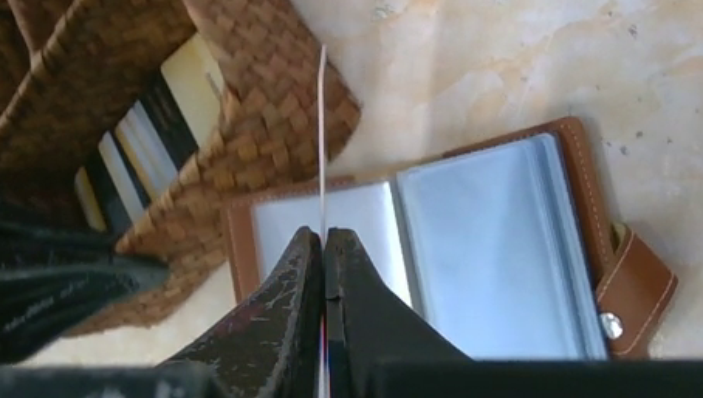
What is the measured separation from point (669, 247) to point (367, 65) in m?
0.145

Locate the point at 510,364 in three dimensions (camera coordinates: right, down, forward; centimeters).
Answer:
(0.8, 0.8, 3.5)

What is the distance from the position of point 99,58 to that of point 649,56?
0.255m

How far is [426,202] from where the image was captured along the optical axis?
0.879ft

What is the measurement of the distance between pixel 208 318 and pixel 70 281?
0.104 meters

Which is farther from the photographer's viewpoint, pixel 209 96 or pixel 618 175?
pixel 209 96

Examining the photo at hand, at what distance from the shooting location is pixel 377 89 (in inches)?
11.72

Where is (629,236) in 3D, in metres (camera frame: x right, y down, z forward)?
(0.094, 0.012, 0.228)

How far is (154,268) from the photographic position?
0.961ft

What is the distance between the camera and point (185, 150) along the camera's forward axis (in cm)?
35.5

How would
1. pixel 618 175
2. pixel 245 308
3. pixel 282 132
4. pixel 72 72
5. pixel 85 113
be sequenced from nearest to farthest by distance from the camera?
pixel 245 308 < pixel 618 175 < pixel 282 132 < pixel 72 72 < pixel 85 113

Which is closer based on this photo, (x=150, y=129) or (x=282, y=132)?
(x=282, y=132)

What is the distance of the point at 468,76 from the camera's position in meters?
0.272

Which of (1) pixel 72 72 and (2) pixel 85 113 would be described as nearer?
(1) pixel 72 72

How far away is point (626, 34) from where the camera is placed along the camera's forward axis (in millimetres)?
236

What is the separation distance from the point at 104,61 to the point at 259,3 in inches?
3.78

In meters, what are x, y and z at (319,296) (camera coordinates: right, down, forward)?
(-0.005, 0.015, 0.106)

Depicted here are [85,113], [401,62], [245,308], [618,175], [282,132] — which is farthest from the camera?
[85,113]

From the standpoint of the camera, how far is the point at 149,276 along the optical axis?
0.962 ft

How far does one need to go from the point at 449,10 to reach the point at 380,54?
0.125 feet

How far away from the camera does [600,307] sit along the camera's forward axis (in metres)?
0.233

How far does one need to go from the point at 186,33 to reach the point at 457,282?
0.197 metres

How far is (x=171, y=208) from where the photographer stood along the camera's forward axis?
27.3cm
